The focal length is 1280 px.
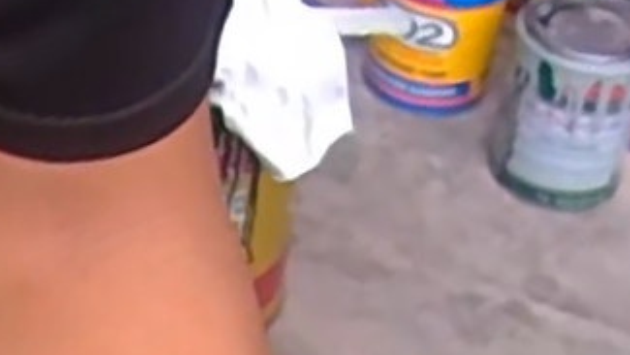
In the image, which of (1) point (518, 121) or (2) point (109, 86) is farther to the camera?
(1) point (518, 121)

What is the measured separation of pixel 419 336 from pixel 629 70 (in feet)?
0.783

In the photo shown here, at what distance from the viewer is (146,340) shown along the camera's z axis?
320 mm

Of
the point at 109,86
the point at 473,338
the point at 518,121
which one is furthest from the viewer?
the point at 518,121

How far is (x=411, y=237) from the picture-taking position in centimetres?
92.9

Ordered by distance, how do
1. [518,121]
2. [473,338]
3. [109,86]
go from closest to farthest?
1. [109,86]
2. [473,338]
3. [518,121]

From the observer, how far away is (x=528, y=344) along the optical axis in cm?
86.0

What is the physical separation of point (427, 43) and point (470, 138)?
0.092m

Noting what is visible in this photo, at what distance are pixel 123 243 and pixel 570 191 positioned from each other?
65.4 centimetres

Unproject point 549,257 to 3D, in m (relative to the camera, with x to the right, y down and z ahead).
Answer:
(0.171, 0.058, 0.932)

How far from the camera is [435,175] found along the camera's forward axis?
0.978m

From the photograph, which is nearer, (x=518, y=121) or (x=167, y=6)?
(x=167, y=6)

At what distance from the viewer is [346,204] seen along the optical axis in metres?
0.962

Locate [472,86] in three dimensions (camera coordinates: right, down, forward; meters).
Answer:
(0.127, -0.073, 1.030)

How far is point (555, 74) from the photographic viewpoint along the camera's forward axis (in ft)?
2.904

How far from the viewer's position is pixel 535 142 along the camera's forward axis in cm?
93.6

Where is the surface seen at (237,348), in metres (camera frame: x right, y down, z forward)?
(-0.020, 0.045, 0.339)

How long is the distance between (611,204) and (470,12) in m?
0.193

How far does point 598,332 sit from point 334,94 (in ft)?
0.909

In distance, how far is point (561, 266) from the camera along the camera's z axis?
92.6 cm

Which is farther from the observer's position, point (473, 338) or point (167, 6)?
point (473, 338)

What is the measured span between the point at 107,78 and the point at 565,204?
2.239 feet

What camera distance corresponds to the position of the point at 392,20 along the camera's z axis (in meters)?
1.014
